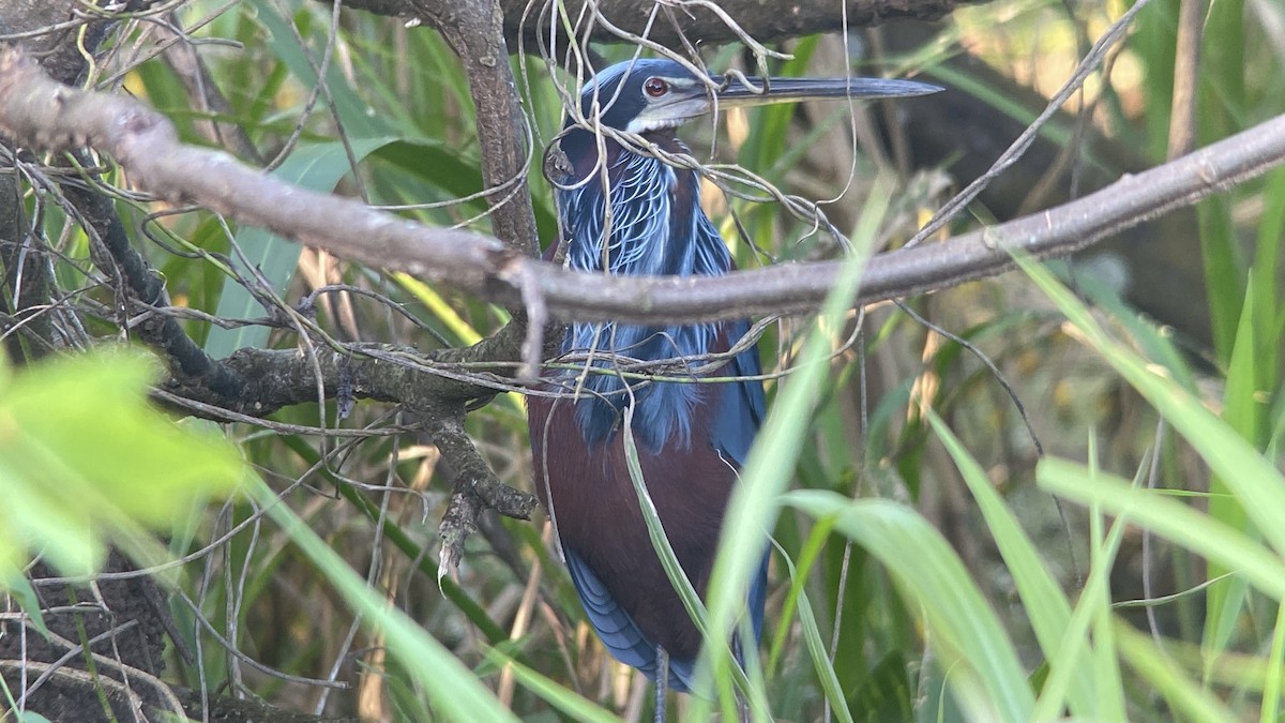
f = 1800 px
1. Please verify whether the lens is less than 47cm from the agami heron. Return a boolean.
false
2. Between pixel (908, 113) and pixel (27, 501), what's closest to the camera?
pixel (27, 501)
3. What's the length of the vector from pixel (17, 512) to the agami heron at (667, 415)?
approx. 56cm
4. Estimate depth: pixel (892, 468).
approx. 123cm
